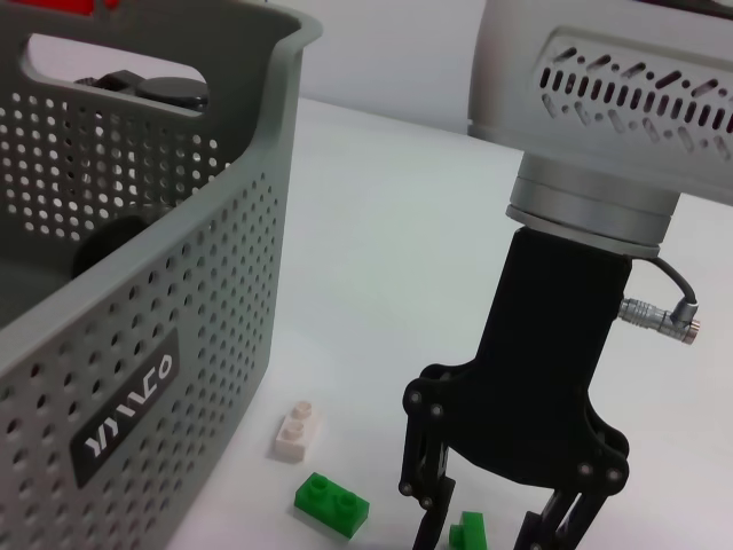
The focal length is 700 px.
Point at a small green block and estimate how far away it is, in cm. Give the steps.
Pixel: (466, 532)
Edges: (449, 530), (485, 530)
Apparent span = 485 − 449 = 36 px
Physical span ≈ 1.5 cm
Depth = focal length × physical span / apparent span = 700 × 1.5 / 36 = 29.2 cm
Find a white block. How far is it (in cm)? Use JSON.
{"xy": [294, 433], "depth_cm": 34.6}
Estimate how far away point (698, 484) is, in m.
0.369
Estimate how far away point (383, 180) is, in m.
0.656
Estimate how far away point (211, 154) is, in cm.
37.5
